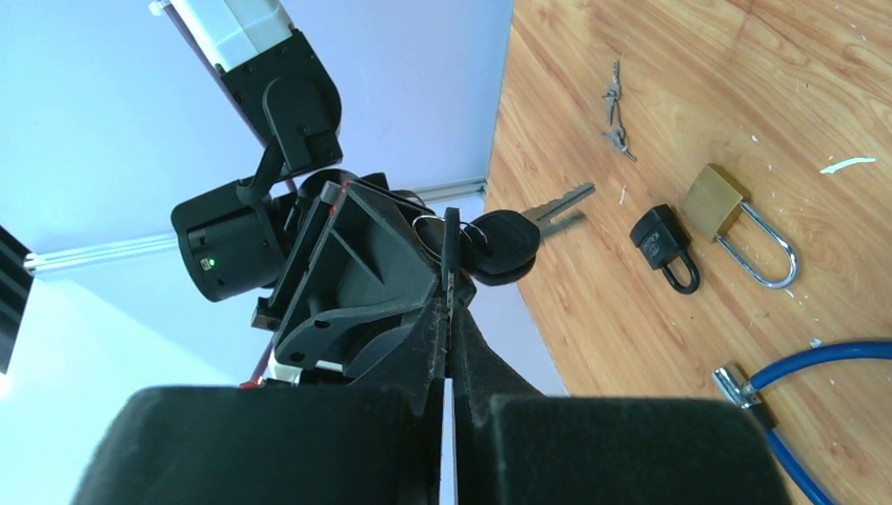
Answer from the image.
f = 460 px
Q1. Turn this photo 90° to the right: does the brass padlock @ (x=713, y=205) end up below or above the key @ (x=497, y=260)?
[A] below
[B] above
A1. [A]

Q2. If this photo were printed across a two-page spread, which page would the brass padlock @ (x=713, y=205) be on, right or left?
[A] right
[B] left
A2. [A]

Q3. If a robot misplaced the key @ (x=497, y=260) onto the black padlock @ (x=657, y=236)'s location, which direction in the image fixes it, right or left?
[A] right
[B] left
A3. [B]

Q4. If a marble started at the black padlock @ (x=657, y=236) and rolled straight toward the left edge of the photo, would it cross the photo's centre line?
[A] yes
[B] no
A4. [A]

